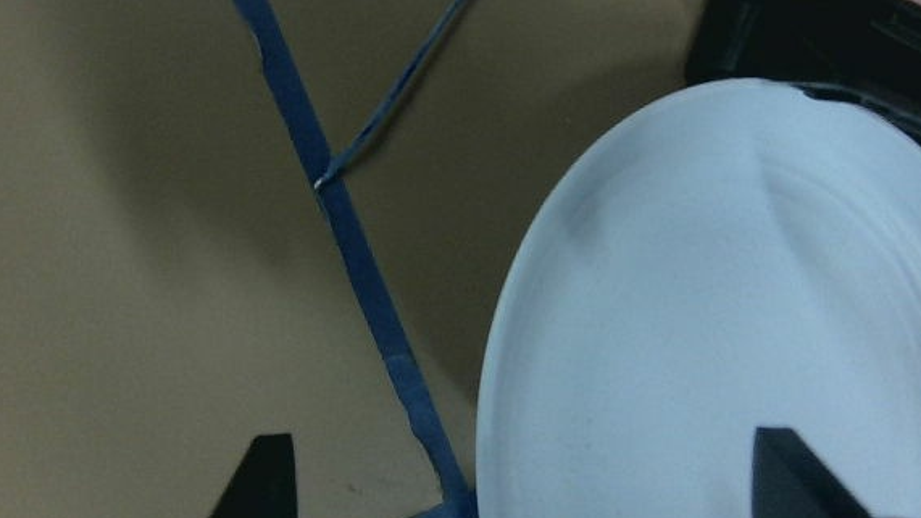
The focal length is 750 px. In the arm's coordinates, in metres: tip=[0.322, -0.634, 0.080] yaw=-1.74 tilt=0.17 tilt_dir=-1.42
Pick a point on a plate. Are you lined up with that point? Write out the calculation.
Plate: at (747, 263)
Where the gripper would land: (495, 411)
Offset right in the picture: about 0.089 m
Offset up in the picture: about 0.026 m
Picture right, in the arm's axes = (cos(yaw), sin(yaw)) = (cos(-1.74), sin(-1.74)) = (-0.168, -0.986)
Picture up, in the arm's axes = (-sin(yaw), cos(yaw)) = (0.986, -0.168)
Move = offset right * picture right + offset up * picture up = 0.089 * (-0.168, -0.986) + 0.026 * (0.986, -0.168) = (0.011, -0.092) m
New position = tip + move = (0.322, -0.634) + (0.011, -0.092) = (0.333, -0.726) m
Distance to move = sqrt(0.011^2 + (-0.092)^2) = 0.093 m
Lined up (within 0.02 m)? 0.093 >= 0.02, so no
